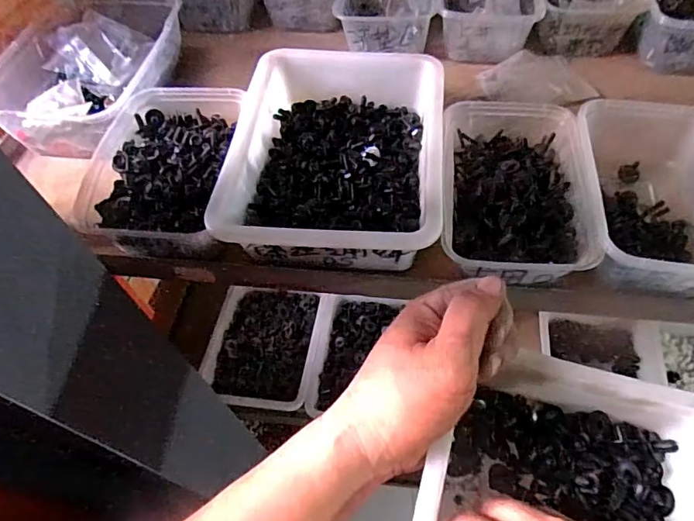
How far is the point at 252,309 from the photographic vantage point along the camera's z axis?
0.894 meters

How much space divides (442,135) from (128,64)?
1.171 feet

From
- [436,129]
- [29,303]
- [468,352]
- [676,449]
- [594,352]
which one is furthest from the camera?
[594,352]

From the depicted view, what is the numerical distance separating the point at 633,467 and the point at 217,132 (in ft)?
1.387

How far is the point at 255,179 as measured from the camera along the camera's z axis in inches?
17.20

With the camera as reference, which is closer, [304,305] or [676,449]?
[676,449]

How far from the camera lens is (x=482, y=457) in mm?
331

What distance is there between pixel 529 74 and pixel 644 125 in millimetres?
155

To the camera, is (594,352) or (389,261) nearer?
(389,261)

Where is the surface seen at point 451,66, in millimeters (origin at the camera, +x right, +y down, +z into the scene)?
(125, -229, 564)

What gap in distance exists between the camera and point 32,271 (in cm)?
36.0

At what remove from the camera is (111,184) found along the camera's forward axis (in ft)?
1.411

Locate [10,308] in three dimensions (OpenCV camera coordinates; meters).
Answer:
(-0.227, 0.032, 0.343)

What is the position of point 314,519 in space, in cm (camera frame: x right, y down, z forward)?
(-1.8, 14.2, 26.8)

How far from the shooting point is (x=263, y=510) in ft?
0.868

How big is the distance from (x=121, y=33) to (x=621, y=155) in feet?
1.809

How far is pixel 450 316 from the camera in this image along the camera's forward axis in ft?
0.886

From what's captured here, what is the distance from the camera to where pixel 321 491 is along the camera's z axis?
26.6 centimetres

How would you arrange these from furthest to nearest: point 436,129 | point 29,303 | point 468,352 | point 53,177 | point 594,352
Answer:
point 594,352, point 53,177, point 436,129, point 29,303, point 468,352

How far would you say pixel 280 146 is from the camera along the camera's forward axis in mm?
470

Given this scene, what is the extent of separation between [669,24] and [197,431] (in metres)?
0.745

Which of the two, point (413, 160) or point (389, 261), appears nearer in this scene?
point (389, 261)

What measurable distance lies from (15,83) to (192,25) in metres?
0.200
